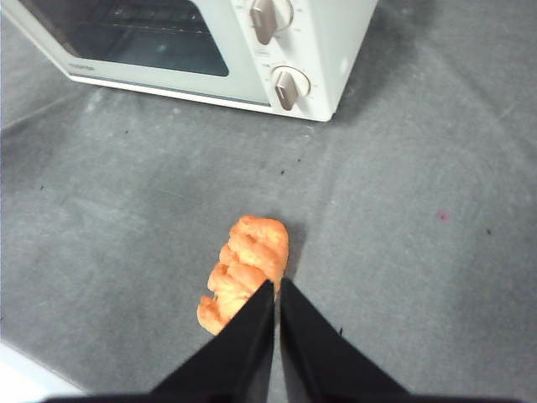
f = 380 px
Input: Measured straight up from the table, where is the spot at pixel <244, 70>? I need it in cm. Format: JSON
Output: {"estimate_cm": 8.6}
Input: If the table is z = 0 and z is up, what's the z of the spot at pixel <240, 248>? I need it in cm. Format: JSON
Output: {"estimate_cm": 3.4}
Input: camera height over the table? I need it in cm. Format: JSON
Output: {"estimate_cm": 32.8}
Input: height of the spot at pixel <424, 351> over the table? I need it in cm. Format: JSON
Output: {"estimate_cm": 0.0}
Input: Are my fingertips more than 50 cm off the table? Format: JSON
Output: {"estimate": false}
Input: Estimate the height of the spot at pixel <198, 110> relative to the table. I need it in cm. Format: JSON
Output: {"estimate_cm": 0.0}
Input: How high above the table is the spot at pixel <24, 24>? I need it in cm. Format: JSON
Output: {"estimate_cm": 11.3}
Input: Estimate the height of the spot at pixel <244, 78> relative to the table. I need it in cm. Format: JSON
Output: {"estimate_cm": 7.4}
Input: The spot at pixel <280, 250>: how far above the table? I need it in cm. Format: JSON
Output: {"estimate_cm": 2.3}
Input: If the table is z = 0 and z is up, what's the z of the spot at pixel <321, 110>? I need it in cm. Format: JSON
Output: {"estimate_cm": 4.8}
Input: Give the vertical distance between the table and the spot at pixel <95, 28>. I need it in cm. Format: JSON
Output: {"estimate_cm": 6.0}
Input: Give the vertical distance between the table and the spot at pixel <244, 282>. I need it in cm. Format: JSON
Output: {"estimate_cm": 3.8}
